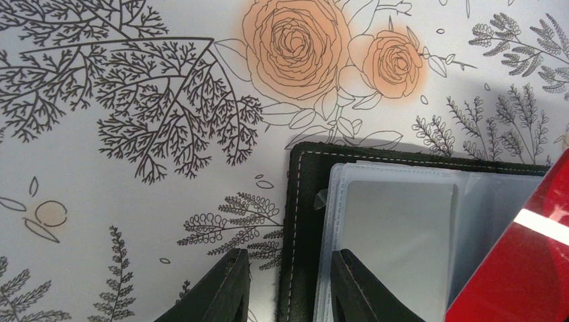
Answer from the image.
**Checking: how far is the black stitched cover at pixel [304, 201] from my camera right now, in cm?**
About 10.2 cm.

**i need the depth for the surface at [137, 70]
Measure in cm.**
8.5 cm, roughly.

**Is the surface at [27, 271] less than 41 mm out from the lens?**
no

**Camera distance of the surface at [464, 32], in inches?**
4.9 in.

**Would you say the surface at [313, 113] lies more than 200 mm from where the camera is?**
no

